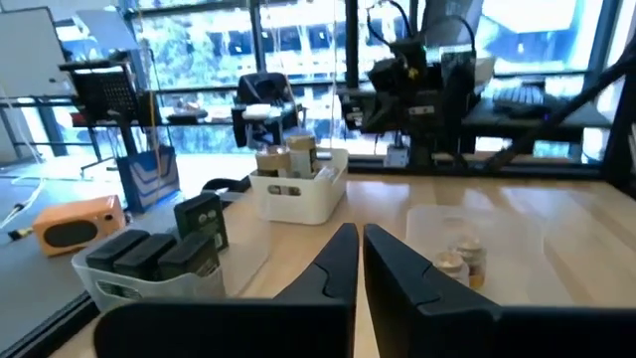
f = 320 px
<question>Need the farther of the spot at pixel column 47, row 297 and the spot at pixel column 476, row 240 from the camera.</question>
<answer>the spot at pixel column 47, row 297</answer>
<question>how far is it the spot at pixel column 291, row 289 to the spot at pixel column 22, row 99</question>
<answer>about 4.77 metres</answer>
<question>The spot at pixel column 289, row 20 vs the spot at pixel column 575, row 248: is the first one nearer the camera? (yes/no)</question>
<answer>no</answer>
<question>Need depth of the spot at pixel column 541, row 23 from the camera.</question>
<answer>about 2.82 metres</answer>
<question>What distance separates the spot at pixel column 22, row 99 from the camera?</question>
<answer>about 3.45 metres</answer>
